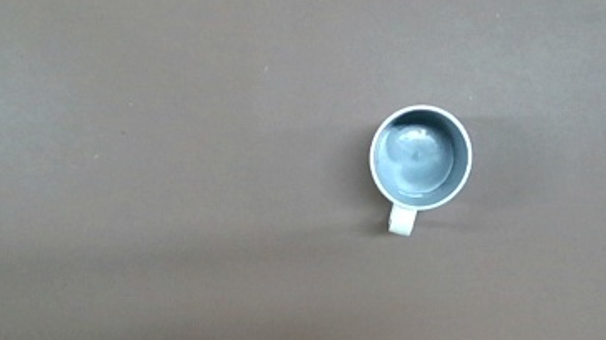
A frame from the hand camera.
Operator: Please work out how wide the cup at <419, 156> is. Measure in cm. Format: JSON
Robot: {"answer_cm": 9.1}
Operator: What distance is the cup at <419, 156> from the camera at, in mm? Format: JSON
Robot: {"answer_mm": 608}
